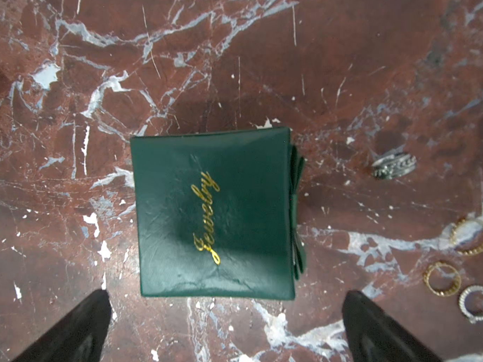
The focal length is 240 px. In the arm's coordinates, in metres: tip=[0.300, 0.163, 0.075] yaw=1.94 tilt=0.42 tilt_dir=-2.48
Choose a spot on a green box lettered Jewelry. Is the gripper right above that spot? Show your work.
Green box lettered Jewelry: at (212, 212)
Spot straight below the gripper: (231, 267)
Error right in the image ≈ -0.010 m
Error up in the image ≈ 0.026 m
Image right, in the arm's axes = (cos(yaw), sin(yaw)) = (cos(1.94), sin(1.94)) = (-0.361, 0.933)
Image up, in the arm's axes = (-sin(yaw), cos(yaw)) = (-0.933, -0.361)
Move = error right × image right + error up × image up = -0.010 × (-0.361, 0.933) + 0.026 × (-0.933, -0.361) = (-0.021, -0.019) m
New position = tip + move = (0.300, 0.163) + (-0.021, -0.019) = (0.279, 0.144) m
Length of the move = √((-0.021)² + (-0.019)²) = 0.028 m
Lined up (within 0.02 m)? 0.028 ≥ 0.02, so no
